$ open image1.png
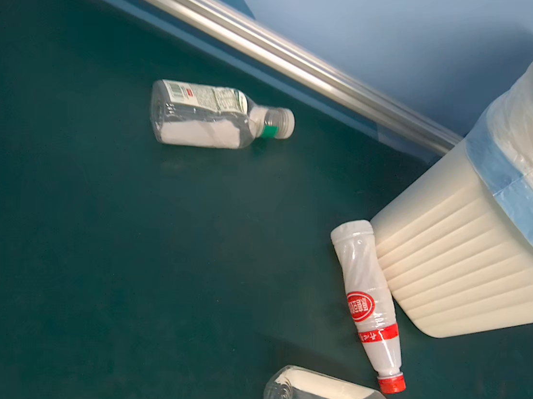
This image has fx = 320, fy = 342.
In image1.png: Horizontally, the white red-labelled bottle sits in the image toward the right.
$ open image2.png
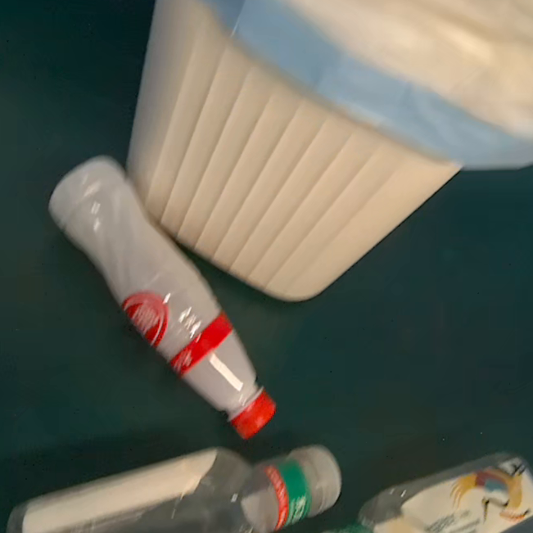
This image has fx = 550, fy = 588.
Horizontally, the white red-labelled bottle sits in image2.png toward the left.
